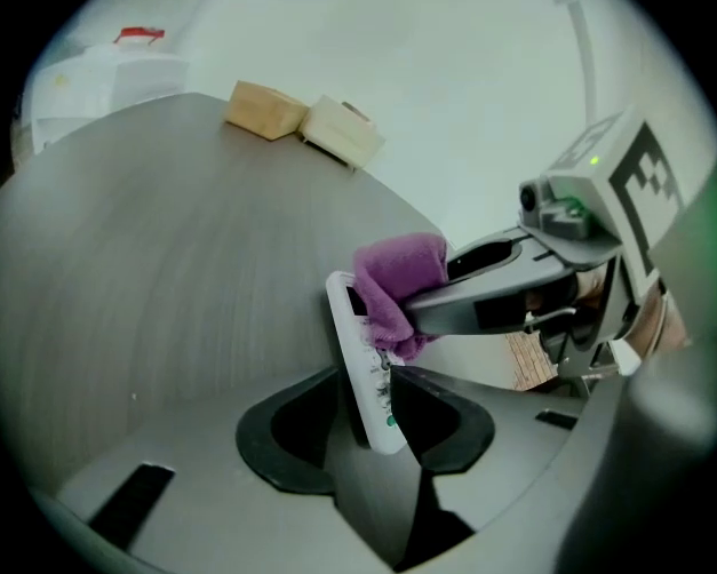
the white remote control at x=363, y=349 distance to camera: 10.8 centimetres
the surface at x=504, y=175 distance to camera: 64.6 centimetres
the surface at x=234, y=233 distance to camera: 11.6 centimetres
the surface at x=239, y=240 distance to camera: 11.6 centimetres
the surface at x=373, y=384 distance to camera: 10.9 centimetres
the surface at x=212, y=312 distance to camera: 8.1 centimetres
